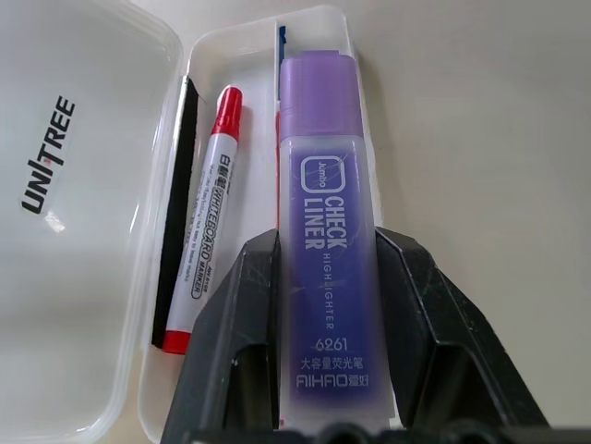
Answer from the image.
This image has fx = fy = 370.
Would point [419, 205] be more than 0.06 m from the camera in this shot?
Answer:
Yes
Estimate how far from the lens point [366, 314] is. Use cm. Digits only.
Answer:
7.9
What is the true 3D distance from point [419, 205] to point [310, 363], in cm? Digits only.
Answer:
9.2
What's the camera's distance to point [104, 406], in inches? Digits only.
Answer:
4.7
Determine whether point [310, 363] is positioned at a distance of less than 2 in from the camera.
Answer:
No
